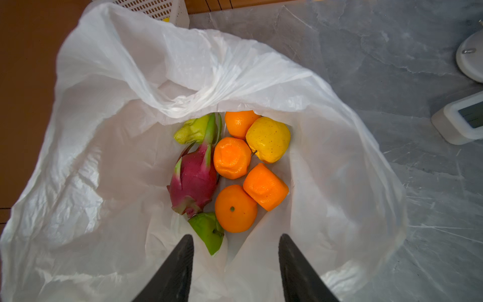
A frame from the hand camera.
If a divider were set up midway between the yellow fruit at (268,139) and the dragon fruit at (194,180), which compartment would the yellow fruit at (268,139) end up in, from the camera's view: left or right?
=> right
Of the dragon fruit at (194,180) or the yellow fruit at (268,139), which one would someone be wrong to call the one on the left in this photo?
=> the yellow fruit
